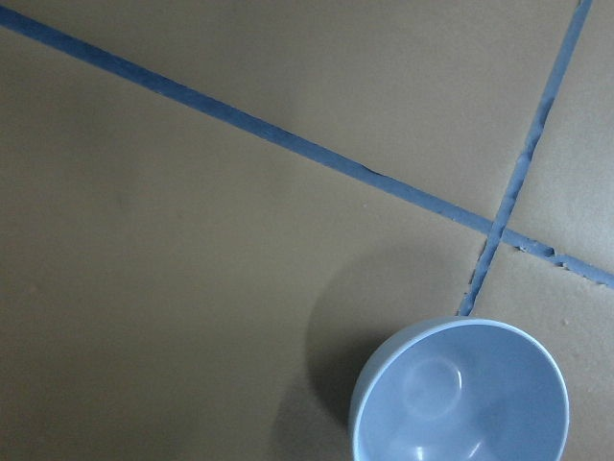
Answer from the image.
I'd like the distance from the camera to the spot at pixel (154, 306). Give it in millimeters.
267mm

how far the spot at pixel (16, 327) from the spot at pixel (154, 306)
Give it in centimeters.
7.6cm

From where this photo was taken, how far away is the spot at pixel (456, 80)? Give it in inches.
11.3in

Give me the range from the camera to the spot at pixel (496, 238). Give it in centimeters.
30.6cm

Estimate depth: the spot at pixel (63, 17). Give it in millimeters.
240mm

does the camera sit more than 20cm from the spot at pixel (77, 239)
yes

